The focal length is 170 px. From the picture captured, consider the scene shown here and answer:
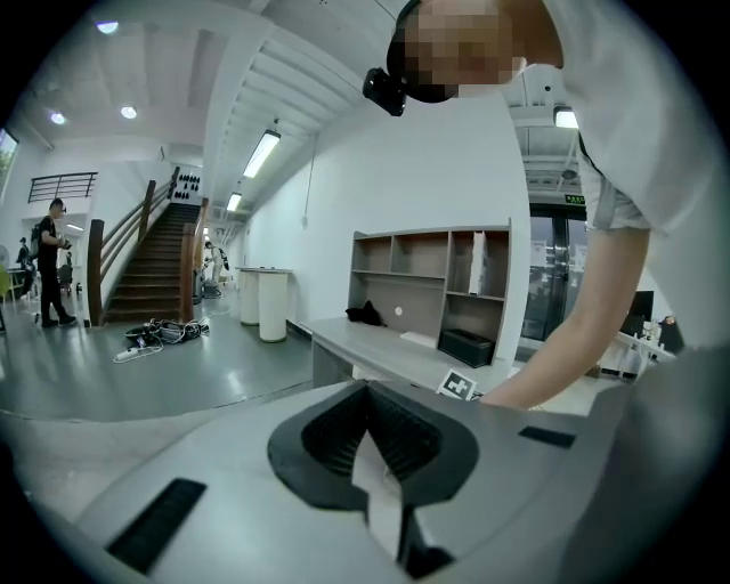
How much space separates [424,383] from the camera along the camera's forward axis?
49.4cm

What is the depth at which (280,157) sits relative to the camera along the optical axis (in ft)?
7.421

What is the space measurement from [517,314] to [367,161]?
57.91 inches

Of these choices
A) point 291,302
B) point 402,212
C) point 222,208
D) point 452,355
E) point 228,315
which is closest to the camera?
point 452,355

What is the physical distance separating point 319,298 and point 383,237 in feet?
3.148

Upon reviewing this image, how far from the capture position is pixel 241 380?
3.227 feet

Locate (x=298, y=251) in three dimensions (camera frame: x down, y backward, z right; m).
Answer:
(-0.503, -1.990, -0.811)

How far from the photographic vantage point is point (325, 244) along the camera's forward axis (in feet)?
5.245

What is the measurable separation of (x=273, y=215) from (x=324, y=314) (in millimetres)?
2265

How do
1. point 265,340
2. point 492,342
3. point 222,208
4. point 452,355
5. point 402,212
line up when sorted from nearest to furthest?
point 492,342 < point 452,355 < point 402,212 < point 265,340 < point 222,208

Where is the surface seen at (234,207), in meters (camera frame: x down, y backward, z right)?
(-2.139, -3.423, -3.247)

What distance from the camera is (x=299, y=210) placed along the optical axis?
1.993 m

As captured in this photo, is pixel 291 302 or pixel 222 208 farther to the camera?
pixel 222 208

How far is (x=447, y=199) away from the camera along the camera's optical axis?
0.829m

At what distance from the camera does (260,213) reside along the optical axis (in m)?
3.328

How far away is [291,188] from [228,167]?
1690 millimetres

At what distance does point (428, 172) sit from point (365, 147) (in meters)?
0.720

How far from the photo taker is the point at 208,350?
1.248m

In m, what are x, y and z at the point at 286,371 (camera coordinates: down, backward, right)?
(0.621, -1.221, -0.614)

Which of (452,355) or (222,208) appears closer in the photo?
(452,355)

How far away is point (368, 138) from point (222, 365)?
2.254 meters

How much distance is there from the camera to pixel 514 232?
0.620 meters

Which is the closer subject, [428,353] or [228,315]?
[428,353]
